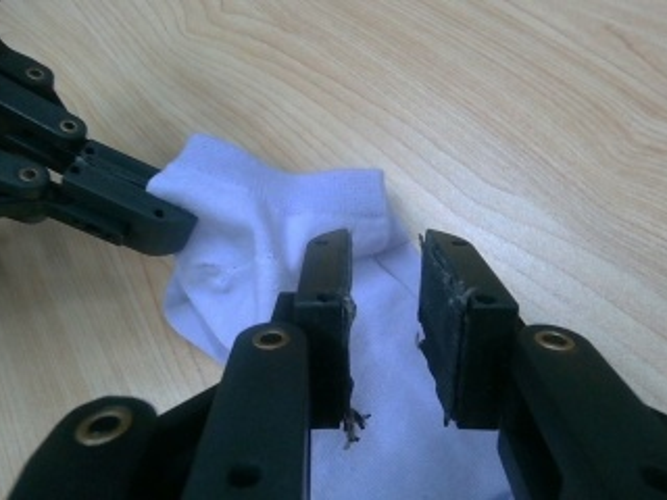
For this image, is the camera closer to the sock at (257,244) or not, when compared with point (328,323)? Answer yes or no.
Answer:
No
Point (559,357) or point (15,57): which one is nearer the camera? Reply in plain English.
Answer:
In the comparison between point (559,357) and point (15,57), the closer to the camera is point (559,357).
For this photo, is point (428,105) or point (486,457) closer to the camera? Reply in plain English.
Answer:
Between point (486,457) and point (428,105), the nearer to the camera turns out to be point (486,457).
